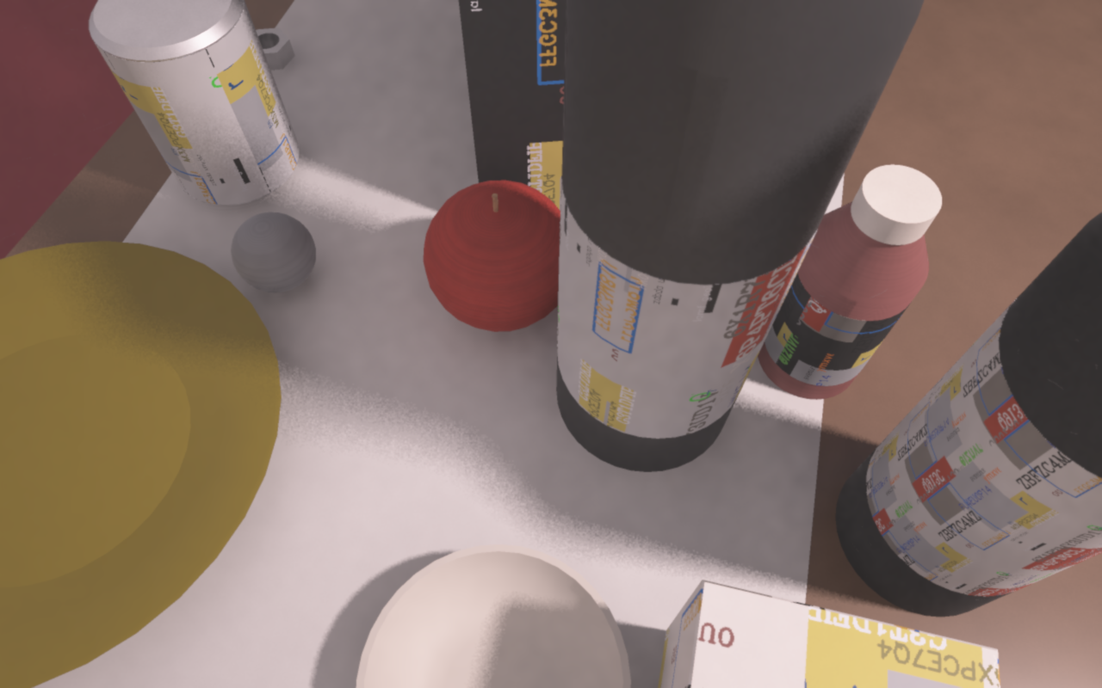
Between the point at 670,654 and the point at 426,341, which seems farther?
the point at 426,341

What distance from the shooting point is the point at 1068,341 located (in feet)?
0.64

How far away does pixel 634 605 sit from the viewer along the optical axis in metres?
0.33

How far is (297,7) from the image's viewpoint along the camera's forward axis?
1.797ft

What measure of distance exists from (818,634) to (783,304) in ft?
0.52

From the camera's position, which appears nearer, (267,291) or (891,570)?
(891,570)

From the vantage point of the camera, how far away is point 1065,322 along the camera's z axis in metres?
0.20

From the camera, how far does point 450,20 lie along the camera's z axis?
541mm

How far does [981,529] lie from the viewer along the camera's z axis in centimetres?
25.7

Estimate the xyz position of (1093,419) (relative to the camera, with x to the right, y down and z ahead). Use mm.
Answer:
(141, 20, 197)

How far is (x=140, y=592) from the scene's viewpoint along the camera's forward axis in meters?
0.32

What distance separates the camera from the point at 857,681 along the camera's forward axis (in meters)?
0.24

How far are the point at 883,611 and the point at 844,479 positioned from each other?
6.2 centimetres

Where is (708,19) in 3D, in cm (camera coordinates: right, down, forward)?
(3.4, -6.9, 16.2)

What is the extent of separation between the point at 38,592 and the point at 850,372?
380 millimetres

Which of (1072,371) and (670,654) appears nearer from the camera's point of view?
(1072,371)

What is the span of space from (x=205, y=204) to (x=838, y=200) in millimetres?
378
